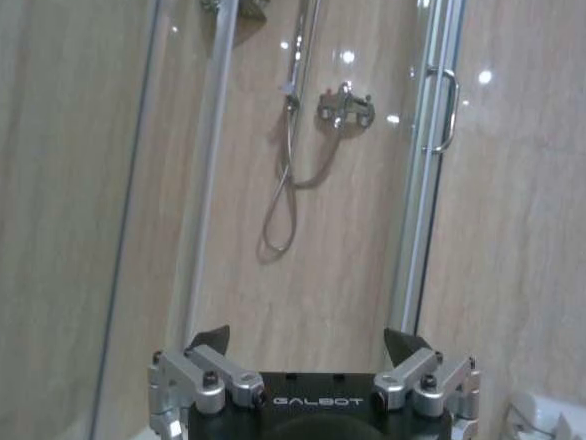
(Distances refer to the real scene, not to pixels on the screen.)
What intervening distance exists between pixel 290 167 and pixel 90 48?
0.68 m

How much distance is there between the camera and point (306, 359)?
119.4 centimetres

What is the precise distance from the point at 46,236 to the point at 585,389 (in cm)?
156.5

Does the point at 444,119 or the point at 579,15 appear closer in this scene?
the point at 444,119

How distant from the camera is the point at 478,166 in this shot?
3.771 feet

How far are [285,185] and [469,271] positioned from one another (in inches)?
27.10

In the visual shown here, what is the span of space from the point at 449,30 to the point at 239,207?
81.0cm

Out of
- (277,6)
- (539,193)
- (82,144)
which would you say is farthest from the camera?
(277,6)

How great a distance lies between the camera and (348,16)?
126.0 cm

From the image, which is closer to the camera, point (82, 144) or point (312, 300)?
point (82, 144)

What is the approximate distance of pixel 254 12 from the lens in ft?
4.23

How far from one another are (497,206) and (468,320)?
0.31 metres

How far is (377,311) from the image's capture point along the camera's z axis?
1.16 meters

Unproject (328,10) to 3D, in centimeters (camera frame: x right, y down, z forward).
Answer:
(13.7, -60.6, 127.3)

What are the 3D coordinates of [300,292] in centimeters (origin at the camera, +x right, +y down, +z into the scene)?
(2.8, 20.0, 121.1)

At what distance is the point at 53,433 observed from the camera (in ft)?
2.69

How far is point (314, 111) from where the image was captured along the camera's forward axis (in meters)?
1.25

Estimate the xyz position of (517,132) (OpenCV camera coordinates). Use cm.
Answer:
(77.6, -22.7, 113.7)

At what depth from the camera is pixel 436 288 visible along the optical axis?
1141 mm

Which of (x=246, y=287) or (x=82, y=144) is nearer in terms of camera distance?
(x=82, y=144)

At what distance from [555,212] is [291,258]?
2.962 feet

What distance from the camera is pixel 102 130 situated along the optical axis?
853mm

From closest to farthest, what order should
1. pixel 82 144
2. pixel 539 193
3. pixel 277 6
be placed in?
pixel 82 144, pixel 539 193, pixel 277 6
